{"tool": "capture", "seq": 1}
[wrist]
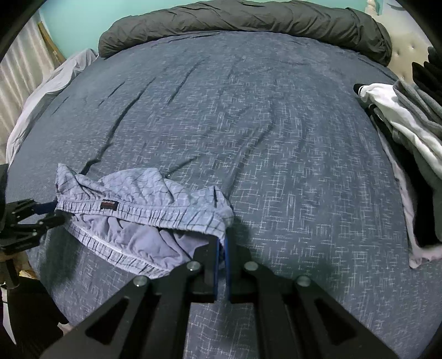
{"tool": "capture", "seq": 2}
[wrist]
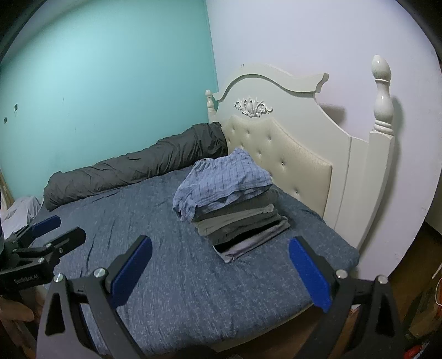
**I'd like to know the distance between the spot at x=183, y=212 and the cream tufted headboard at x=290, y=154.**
Approx. 48.9 centimetres.

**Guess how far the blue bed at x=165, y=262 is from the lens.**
Approx. 53.2 centimetres.

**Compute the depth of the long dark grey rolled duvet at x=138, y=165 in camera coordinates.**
Approx. 119.6 centimetres.

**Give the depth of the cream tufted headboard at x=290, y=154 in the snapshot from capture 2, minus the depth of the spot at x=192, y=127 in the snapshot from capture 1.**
39.8 centimetres.

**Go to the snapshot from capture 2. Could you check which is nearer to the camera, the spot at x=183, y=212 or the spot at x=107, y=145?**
The spot at x=183, y=212.

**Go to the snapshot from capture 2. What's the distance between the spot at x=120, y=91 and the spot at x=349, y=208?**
Approx. 171.9 centimetres.

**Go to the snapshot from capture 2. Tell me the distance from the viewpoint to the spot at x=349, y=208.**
Approx. 43.7 centimetres.

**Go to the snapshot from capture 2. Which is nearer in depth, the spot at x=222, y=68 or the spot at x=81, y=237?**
The spot at x=81, y=237.

